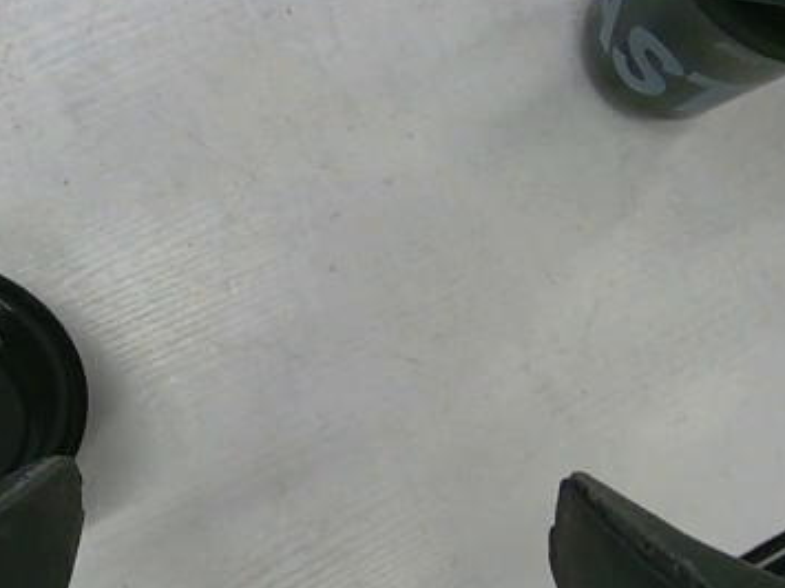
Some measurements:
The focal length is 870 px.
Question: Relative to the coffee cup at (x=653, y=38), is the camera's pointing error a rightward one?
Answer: no

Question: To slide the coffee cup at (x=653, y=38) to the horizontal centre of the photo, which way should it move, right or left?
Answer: left

